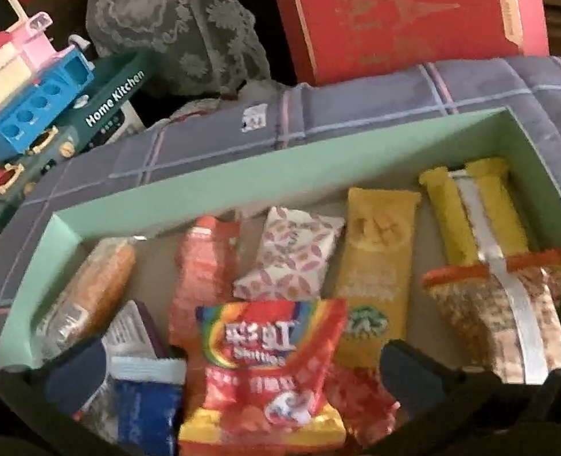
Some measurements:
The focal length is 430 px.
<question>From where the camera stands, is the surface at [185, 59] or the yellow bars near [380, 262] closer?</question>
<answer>the yellow bars near [380, 262]</answer>
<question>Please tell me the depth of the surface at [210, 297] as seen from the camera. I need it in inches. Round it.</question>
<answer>11 inches</answer>
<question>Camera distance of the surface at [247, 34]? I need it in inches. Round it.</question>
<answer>32 inches</answer>
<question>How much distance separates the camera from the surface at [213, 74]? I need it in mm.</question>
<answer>947 millimetres</answer>
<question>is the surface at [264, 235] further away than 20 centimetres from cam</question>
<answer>yes</answer>
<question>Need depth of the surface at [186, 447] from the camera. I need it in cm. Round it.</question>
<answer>20 centimetres</answer>
